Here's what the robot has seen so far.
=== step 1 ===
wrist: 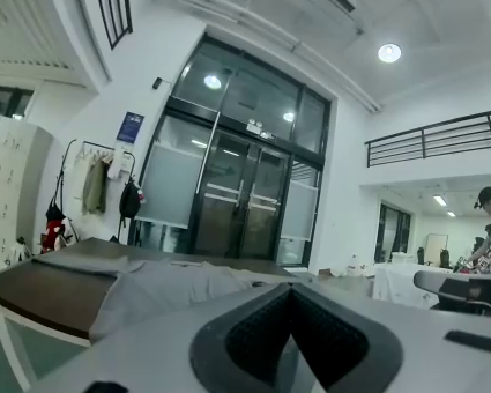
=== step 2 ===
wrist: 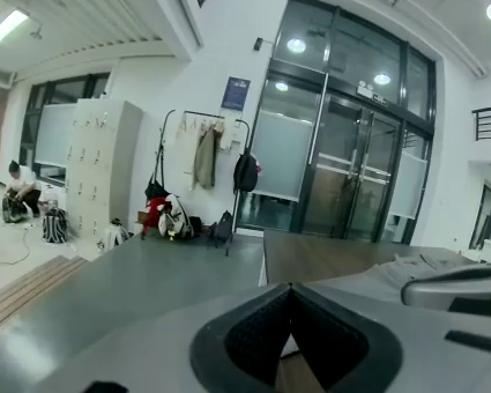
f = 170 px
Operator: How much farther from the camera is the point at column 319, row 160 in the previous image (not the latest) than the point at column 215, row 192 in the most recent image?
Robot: 1.37 meters
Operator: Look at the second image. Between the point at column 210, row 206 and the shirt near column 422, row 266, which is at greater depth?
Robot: the point at column 210, row 206
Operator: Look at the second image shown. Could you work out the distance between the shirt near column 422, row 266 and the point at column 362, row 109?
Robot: around 2.78 meters
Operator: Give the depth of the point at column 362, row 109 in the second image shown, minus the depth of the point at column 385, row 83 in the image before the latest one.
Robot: -0.96 meters
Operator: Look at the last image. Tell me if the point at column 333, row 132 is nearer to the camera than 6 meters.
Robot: yes
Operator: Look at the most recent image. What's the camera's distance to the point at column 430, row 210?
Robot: around 2.09 meters
